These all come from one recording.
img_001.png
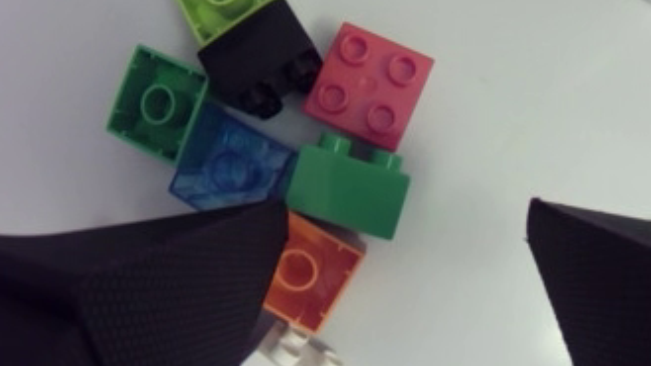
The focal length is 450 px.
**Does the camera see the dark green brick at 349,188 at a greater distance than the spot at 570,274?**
Yes

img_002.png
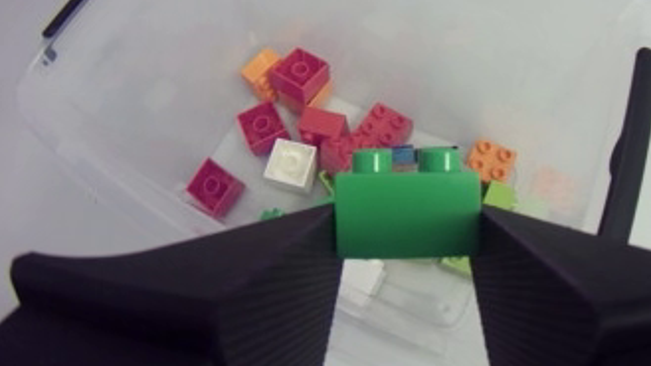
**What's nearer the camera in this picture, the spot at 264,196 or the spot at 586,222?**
spot at 586,222

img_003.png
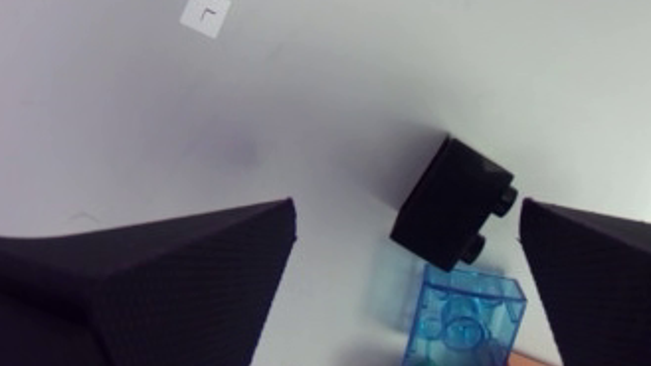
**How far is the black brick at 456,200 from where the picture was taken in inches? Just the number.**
4.4

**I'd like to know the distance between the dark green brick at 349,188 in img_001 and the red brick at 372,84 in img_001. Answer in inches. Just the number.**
1.3

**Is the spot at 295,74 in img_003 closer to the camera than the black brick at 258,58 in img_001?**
No

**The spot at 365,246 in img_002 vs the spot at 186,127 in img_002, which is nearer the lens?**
spot at 365,246 in img_002

